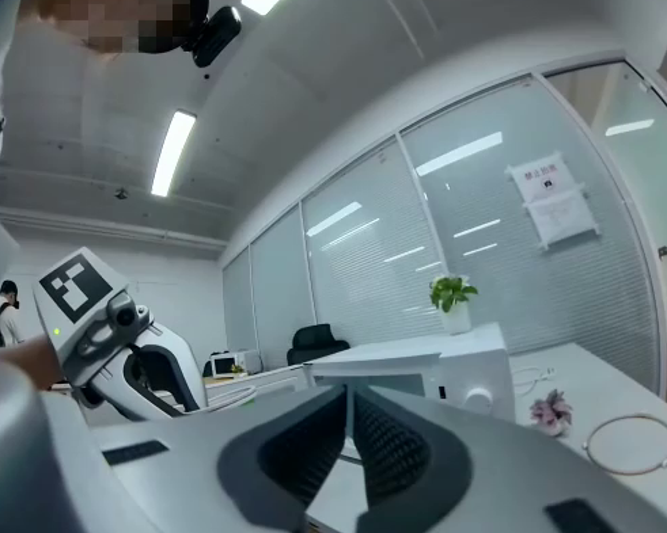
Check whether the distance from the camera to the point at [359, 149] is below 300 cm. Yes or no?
Yes.
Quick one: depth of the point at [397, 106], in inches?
Around 55.1 in.
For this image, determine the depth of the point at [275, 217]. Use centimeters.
Around 227.6 cm.
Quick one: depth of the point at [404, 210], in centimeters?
Around 126.6 cm.
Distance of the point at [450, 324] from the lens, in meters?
Around 0.397 m.
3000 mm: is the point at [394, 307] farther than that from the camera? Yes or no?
No.
